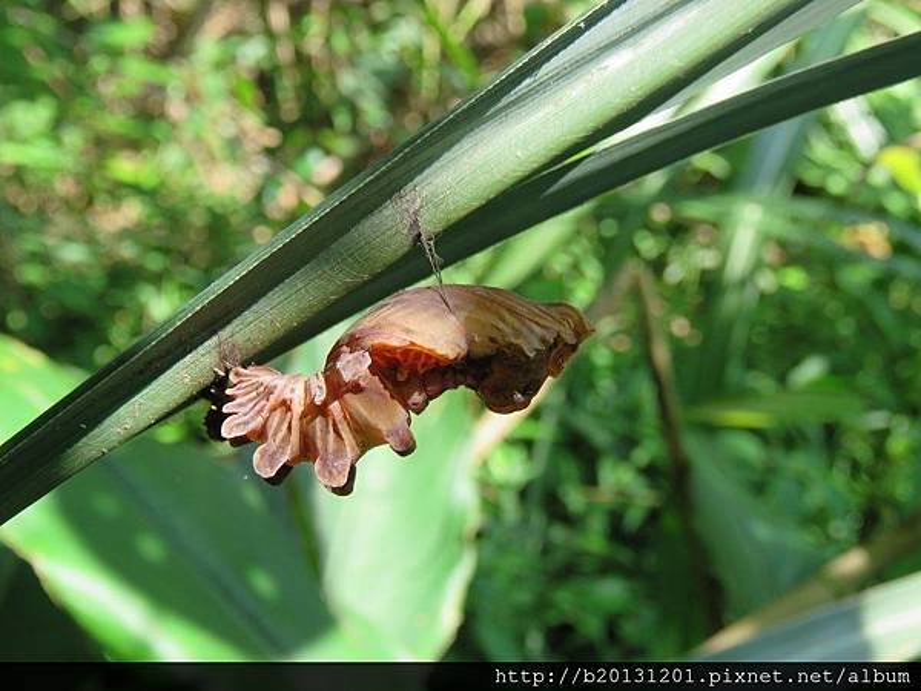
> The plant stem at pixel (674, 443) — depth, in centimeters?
About 34.8 centimeters from the camera.
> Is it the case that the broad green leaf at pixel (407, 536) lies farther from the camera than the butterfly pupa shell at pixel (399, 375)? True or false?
True.
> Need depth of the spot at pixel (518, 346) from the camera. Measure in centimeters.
18.6 centimeters.
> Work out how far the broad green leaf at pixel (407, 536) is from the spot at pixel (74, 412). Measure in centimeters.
It comes to 13.3 centimeters.
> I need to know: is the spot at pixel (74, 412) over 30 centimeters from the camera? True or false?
False.
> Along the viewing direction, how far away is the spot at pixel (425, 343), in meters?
That's 0.182 meters.
